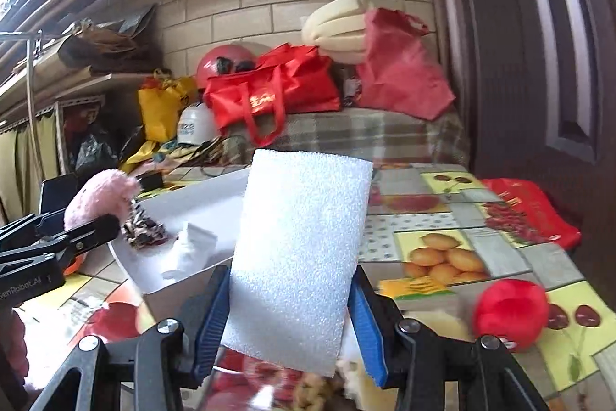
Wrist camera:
Which way the pink plush moves to reach the foam, left or right in the image: right.
the foam is the destination; in depth from the camera, the pink plush goes closer
